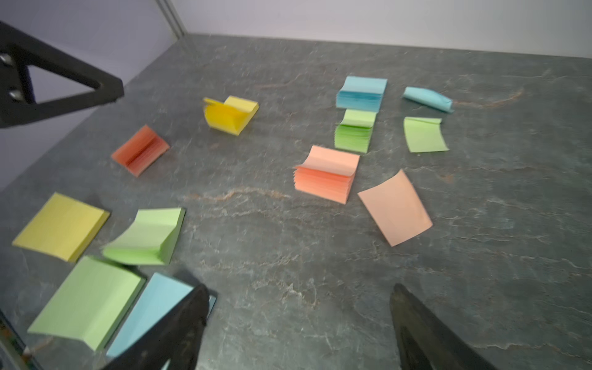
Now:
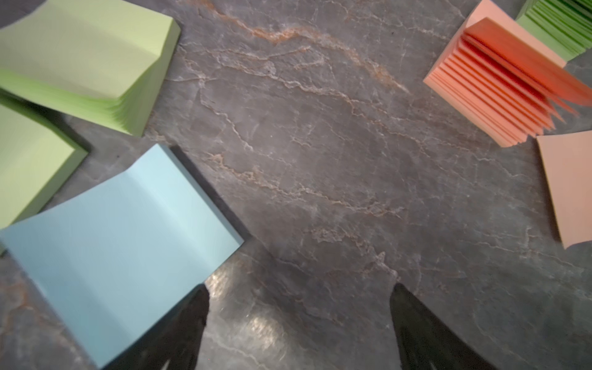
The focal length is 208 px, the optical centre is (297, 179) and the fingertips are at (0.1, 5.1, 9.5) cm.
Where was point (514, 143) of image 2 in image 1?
[345, 200]
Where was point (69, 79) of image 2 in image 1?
[141, 247]
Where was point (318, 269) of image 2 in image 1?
[257, 305]
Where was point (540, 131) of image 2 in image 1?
[347, 192]
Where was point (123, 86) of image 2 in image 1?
[161, 241]
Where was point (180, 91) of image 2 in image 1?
[186, 236]
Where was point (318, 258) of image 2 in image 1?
[256, 299]
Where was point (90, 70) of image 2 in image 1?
[148, 240]
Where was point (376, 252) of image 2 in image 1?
[287, 285]
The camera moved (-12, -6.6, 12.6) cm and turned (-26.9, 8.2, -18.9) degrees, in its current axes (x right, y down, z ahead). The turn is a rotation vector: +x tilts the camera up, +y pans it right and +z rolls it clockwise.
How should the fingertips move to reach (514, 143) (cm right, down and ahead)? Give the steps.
Match in image 1: (345, 200)
Lens distortion: small
Without the rotation = (345, 200) rotated by (26.9, -8.2, 18.9) degrees = (323, 111)
Shift in x = 323 - 514 = -191 px
Pixels from centre = 323 - 297 = 26 px
Depth = (focal length · move right - pixels from centre · move ahead) / shift = (208 · (-12) - 26 · 12.6) / (-191) = (-2496 - 327.6) / (-191) = -2823.6 / (-191) = 14.8 cm
Right of the camera ≈ 15.5 cm
Down from the camera ≈ -2.4 cm
Offset = (right, down, depth) - fingertips = (15.5, -2.4, 14.8) - (0.1, 5.1, 9.5) = (15.4, -7.5, 5.3) cm
Would the fingertips close on that exact spot? no
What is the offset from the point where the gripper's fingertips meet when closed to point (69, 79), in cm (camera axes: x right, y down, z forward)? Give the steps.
Match in image 1: (141, 247)
Lens distortion: small, but non-square pixels can throw off triangulation
Depth by eye ≈ 11.3 cm
Right of the camera ≈ -12.5 cm
Down from the camera ≈ -5.1 cm
Offset = (right, down, depth) - fingertips = (-12.5, -5.1, 11.3) - (0.1, 5.1, 9.5) = (-12.6, -10.2, 1.8) cm
Would the fingertips close on that exact spot? no
